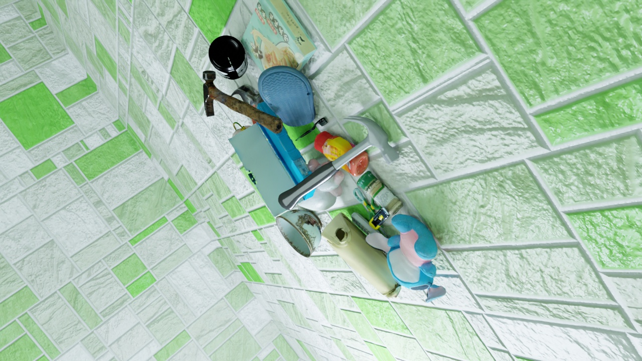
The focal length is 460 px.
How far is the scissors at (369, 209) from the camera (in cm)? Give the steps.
Opposite edges: (357, 187), (378, 229)
True span parallel to the image plane ~ 11.4 cm
Span in the image = sqrt((378 - 357)**2 + (229 - 187)**2) = 47 px
Distance = focal length * true span / span in the image = 460 * 11.4 / 47 = 111.6 cm
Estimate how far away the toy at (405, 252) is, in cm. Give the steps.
Opposite edges: (391, 219), (445, 292)
True span parallel to the image plane ~ 20.3 cm
Span in the image = sqrt((445 - 391)**2 + (292 - 219)**2) = 91 px
Distance = focal length * true span / span in the image = 460 * 20.3 / 91 = 102.6 cm
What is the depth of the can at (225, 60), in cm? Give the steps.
Opposite edges: (229, 35), (229, 79)
True span parallel to the image plane ~ 10.3 cm
Span in the image = 79 - 35 = 44 px
Distance = focal length * true span / span in the image = 460 * 10.3 / 44 = 107.7 cm
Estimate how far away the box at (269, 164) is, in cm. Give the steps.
Opposite edges: (240, 132), (285, 211)
True span parallel to the image plane ~ 21.6 cm
Span in the image = sqrt((285 - 240)**2 + (211 - 132)**2) = 91 px
Distance = focal length * true span / span in the image = 460 * 21.6 / 91 = 109.2 cm
